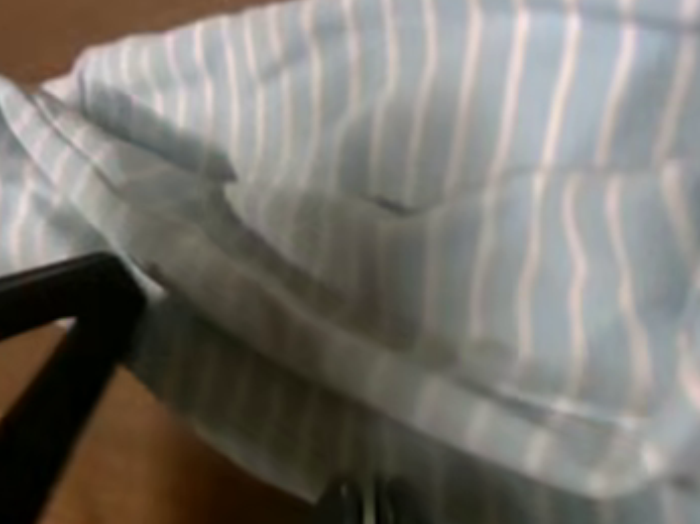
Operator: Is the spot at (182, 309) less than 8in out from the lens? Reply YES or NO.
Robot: YES
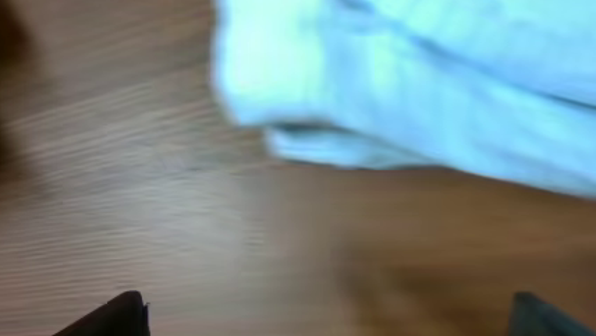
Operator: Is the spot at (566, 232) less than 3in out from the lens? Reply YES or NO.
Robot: NO
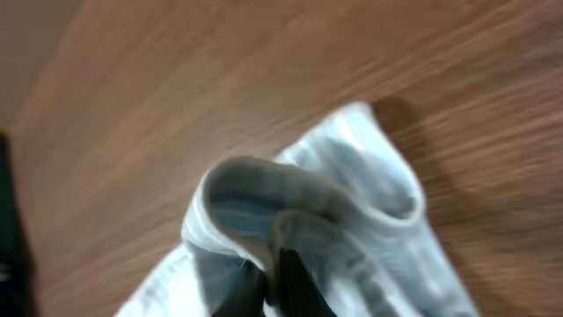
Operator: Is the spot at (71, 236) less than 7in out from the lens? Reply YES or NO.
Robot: NO
